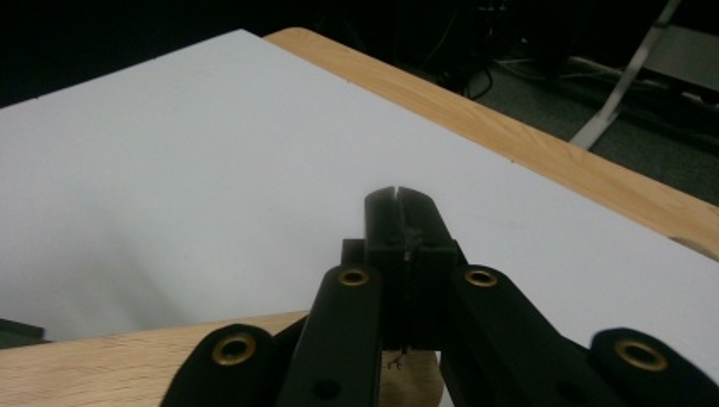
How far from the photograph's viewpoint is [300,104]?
383 mm

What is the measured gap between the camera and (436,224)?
0.286 feet

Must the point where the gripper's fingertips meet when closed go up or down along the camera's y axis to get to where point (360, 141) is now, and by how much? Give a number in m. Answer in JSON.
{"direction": "up", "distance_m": 0.064}

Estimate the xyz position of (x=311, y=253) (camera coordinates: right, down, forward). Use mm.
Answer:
(-33, 35, 255)

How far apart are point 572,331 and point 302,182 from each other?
21.6 centimetres

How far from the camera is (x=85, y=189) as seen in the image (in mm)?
290

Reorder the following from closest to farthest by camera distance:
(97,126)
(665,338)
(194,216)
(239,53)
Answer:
1. (665,338)
2. (194,216)
3. (97,126)
4. (239,53)

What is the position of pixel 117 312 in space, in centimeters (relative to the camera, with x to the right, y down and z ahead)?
(-14.5, 6.6, 22.1)

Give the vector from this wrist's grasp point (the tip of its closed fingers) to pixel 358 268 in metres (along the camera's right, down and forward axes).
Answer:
(-0.009, 0.007, -0.037)

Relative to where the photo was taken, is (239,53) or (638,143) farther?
(638,143)

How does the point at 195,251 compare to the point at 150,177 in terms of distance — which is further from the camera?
the point at 150,177

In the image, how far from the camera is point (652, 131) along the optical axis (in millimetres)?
1466

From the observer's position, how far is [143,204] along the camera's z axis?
28.2 cm

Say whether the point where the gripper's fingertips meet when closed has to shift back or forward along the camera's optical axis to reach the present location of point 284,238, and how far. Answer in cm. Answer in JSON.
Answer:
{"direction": "forward", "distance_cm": 15.1}

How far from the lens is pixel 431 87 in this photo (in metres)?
0.454

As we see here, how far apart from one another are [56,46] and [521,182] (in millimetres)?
728

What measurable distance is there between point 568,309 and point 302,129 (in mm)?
261

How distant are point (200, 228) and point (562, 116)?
1.592 meters

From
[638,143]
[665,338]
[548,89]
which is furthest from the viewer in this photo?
[548,89]

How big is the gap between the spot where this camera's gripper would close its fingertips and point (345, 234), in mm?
156

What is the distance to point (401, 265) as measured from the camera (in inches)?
3.11

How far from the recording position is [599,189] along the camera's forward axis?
339 mm

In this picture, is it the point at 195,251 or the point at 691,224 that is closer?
the point at 195,251

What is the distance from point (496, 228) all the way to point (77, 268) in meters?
0.291

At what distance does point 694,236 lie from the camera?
0.302 metres

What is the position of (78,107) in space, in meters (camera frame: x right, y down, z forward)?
(-0.281, -0.096, 0.367)

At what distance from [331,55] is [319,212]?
0.996 ft
